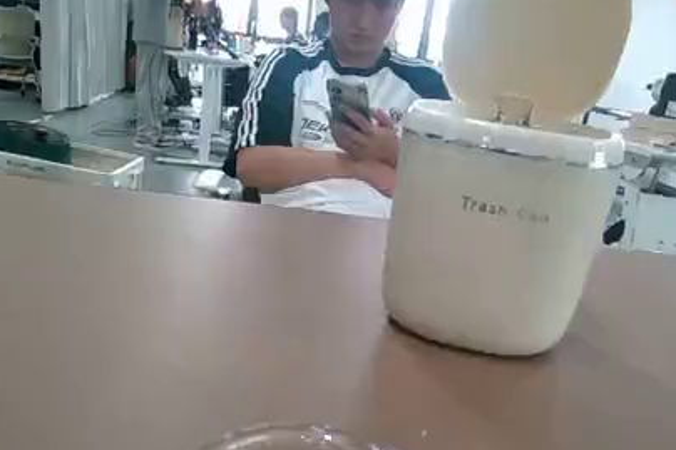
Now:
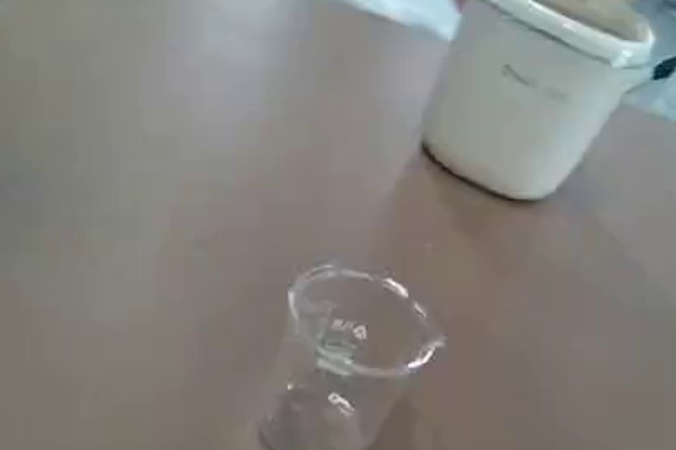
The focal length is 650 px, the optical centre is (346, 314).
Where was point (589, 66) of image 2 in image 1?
[563, 174]
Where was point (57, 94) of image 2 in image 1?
out of view
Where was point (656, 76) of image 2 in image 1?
[608, 241]
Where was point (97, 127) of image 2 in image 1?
out of view
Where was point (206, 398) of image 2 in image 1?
out of view
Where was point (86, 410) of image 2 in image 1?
out of view
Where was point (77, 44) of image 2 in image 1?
out of view
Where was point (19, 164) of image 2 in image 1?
out of view
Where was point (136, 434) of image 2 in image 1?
out of view
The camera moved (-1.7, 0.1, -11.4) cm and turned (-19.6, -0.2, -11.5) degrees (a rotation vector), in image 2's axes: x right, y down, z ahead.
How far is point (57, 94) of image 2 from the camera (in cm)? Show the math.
Same point in image 1: out of view, so can't triangulate
Depth ≈ 42.2 cm
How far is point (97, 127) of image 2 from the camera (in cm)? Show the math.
Same point in image 1: out of view, so can't triangulate
Depth ≈ 40.8 cm
